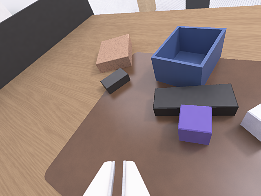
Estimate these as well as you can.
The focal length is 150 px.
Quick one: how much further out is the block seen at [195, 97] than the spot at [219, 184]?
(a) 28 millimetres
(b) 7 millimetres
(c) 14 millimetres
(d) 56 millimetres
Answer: (d)
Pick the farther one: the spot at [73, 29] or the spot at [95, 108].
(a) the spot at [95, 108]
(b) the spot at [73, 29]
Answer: (b)
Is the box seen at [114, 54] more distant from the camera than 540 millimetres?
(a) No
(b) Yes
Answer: (a)
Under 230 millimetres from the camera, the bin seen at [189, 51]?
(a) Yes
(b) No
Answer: (b)
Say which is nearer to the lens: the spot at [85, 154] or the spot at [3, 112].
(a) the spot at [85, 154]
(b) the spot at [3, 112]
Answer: (a)
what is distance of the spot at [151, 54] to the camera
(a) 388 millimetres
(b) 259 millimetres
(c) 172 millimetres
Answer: (a)
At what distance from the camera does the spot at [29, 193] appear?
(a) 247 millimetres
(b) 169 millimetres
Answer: (a)
